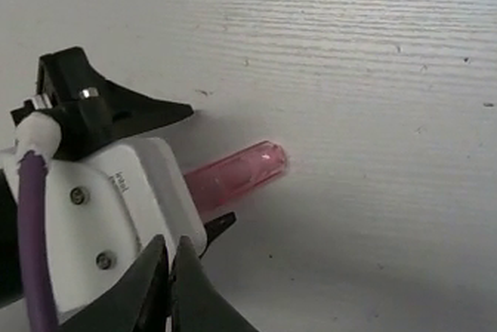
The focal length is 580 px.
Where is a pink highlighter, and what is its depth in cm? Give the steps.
Location: (230, 178)
Edge pixels: (226, 156), (248, 193)
Span in the image = √((248 − 226)² + (193 − 156)²) = 43 px
Actual span ≈ 2.4 cm
Distance from the camera = focal length × actual span ÷ span in the image = 580 × 2.4 ÷ 43 = 32.4 cm
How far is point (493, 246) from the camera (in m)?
0.290
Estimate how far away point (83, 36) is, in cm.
37.1
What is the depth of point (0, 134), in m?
0.406
